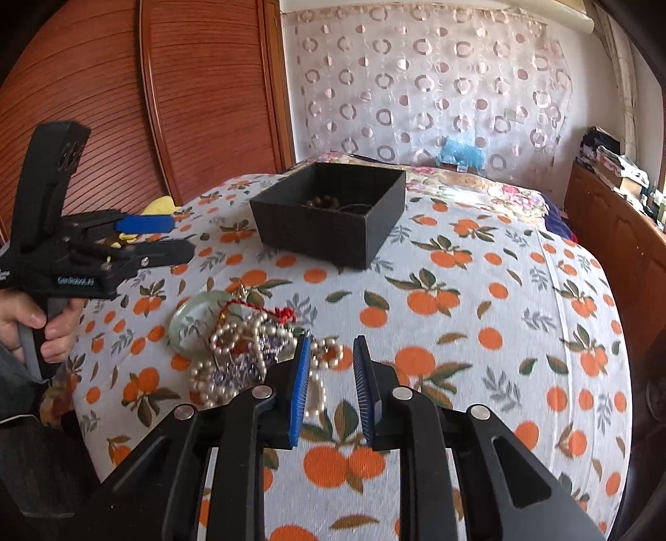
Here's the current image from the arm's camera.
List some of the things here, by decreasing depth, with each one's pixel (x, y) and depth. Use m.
blue plastic bag: [453, 152], 1.653 m
black box: [371, 199], 0.303 m
red string bracelet: [286, 314], 0.193 m
pearl necklace: [243, 351], 0.161 m

